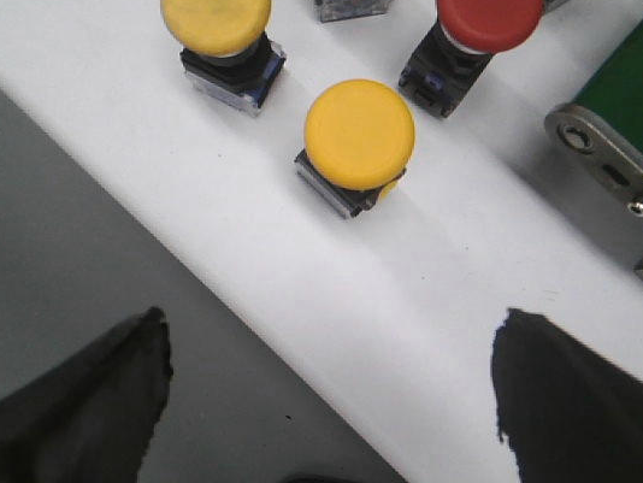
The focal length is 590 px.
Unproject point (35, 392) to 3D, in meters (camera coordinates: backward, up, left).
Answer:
(-0.089, -0.022, 0.041)

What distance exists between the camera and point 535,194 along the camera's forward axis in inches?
10.87

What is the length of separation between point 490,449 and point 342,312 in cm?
8.8

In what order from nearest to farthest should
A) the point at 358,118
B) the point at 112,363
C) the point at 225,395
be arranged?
the point at 112,363 < the point at 358,118 < the point at 225,395

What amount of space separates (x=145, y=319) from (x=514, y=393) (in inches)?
2.67

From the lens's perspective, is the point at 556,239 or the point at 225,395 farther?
the point at 225,395

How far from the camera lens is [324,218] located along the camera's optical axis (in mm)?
272

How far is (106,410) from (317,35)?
0.23 meters

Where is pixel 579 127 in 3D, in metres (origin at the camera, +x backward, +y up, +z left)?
(-0.212, 0.041, -0.093)

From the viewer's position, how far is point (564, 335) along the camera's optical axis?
96 millimetres

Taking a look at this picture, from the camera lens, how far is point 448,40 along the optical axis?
0.22m

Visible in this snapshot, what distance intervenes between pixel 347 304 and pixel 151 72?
0.14 m

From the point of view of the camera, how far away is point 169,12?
0.20 m

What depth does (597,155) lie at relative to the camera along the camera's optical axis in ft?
0.71

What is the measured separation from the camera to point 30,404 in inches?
3.34

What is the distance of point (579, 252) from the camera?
0.900 feet

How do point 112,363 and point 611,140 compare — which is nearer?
point 112,363

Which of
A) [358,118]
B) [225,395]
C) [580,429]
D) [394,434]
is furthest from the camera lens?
[225,395]

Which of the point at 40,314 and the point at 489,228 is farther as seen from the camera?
the point at 40,314

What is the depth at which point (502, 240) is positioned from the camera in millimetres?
274

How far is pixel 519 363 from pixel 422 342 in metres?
0.17

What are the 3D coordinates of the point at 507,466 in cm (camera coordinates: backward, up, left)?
(-26.4, -9.8, -8.1)

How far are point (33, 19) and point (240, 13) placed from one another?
0.13m
